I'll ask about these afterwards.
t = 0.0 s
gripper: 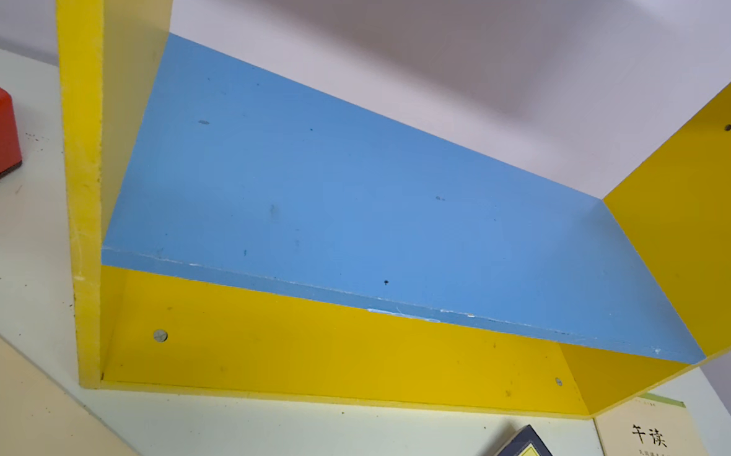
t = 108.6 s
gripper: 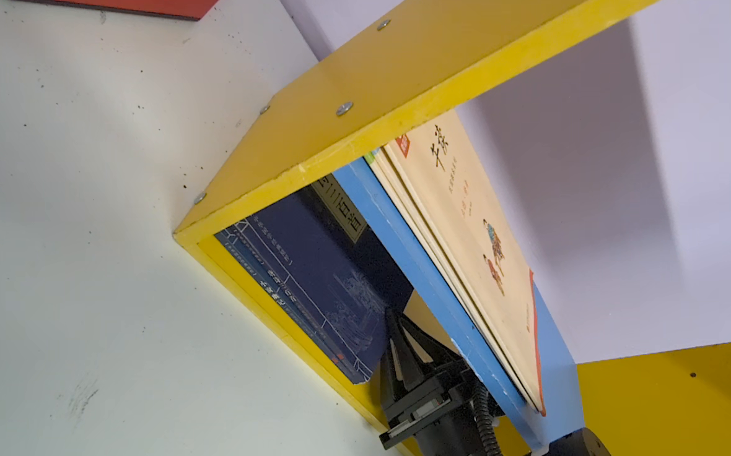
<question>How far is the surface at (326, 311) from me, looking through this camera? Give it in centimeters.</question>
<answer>34.5</answer>
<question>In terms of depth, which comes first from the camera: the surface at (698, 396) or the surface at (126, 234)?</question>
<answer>surface at (126, 234)</answer>
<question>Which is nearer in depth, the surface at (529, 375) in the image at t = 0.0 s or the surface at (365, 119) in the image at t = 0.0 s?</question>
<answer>surface at (365, 119) in the image at t = 0.0 s</answer>
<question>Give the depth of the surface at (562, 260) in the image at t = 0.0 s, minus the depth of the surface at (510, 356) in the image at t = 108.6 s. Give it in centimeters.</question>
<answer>7.2</answer>
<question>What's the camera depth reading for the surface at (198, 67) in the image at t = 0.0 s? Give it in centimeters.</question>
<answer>30.1</answer>
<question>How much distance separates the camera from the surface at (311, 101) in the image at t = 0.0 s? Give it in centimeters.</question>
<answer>34.7</answer>
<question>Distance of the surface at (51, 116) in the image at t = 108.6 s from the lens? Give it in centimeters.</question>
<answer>24.2</answer>
